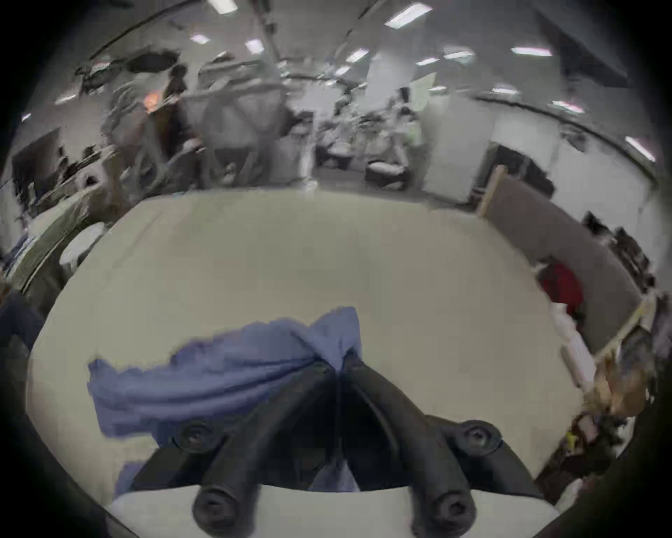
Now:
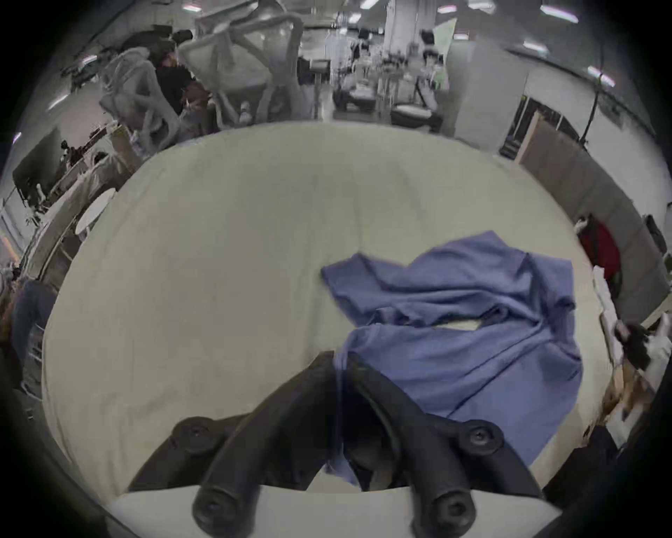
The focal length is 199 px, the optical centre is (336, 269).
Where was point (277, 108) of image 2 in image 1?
[258, 170]
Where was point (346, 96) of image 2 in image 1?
[325, 152]
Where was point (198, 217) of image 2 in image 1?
[183, 288]
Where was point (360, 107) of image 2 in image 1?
[338, 162]
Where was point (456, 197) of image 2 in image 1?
[410, 271]
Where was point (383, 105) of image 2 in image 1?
[358, 161]
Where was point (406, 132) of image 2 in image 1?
[372, 201]
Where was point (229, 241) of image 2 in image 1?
[211, 317]
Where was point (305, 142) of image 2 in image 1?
[279, 215]
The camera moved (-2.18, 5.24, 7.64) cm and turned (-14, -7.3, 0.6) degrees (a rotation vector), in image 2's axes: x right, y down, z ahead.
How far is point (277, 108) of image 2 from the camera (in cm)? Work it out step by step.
Match in image 1: (258, 170)
Lens distortion: too large to triangulate
Depth ≈ 71.4 cm
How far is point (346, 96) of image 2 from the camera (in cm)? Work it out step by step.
Match in image 1: (325, 152)
Lens distortion: too large to triangulate
Depth ≈ 236.3 cm
